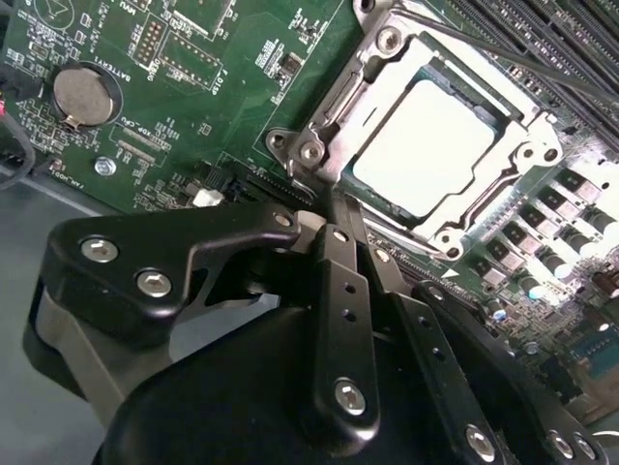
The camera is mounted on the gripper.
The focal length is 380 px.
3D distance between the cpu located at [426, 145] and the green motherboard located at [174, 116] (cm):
10
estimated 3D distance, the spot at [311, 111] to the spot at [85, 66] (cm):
8
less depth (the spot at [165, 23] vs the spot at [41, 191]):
spot at [165, 23]
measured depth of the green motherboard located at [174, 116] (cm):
15
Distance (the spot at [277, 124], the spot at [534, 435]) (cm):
12
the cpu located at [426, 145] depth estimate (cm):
14
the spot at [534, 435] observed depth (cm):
8
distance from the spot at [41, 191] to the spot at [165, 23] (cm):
8
